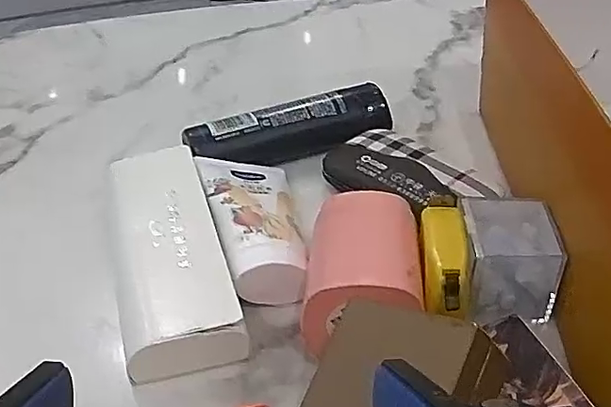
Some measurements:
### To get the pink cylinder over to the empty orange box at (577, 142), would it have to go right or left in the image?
Right.

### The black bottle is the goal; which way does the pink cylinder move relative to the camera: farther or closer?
Farther.

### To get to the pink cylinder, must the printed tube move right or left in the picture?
Right.

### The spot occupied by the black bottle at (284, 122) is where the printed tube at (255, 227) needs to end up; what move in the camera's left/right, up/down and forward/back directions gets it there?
Right: 2.2 centimeters; up: 6.4 centimeters; forward: 8.5 centimeters.

